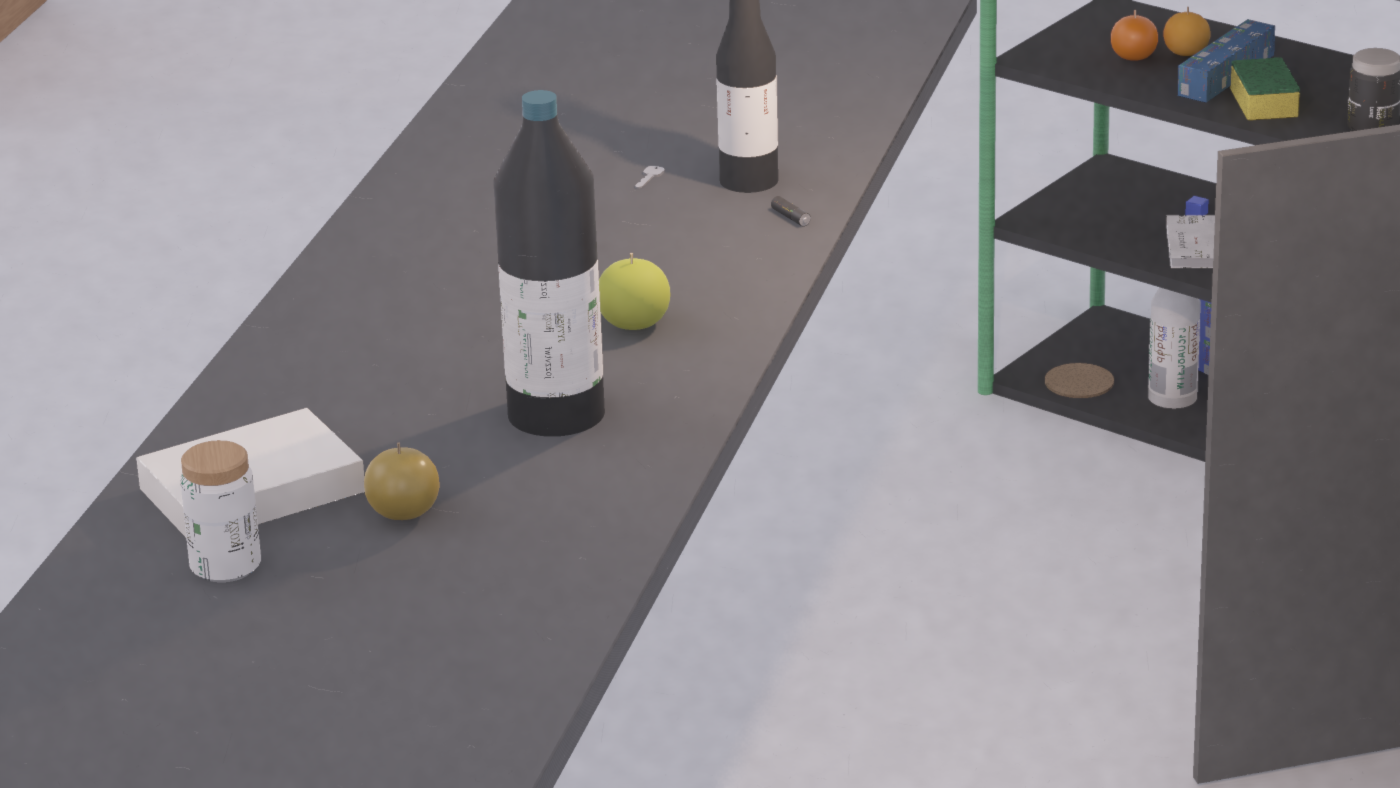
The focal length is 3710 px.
depth margin the key at (x=650, y=175) over the jar at (x=220, y=511) (feet) ... 2.4
farther from viewpoint the box at (x=277, y=462) vs the surface at (x=974, y=152) ... surface at (x=974, y=152)
the battery at (x=790, y=211) z distance from camera (feet) ... 12.1
distance camera to the surface at (x=599, y=400) (feet) ... 10.9
